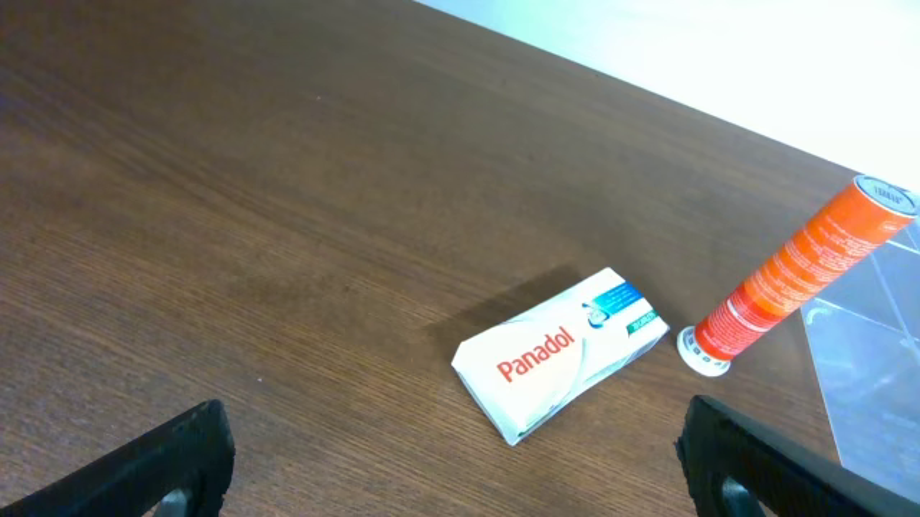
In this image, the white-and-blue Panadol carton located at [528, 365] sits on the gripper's right.
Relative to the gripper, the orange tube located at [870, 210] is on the right.
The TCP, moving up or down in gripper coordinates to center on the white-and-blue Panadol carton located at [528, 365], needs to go 0.076 m down.
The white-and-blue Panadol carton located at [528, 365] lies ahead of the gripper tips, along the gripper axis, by 0.113 m.
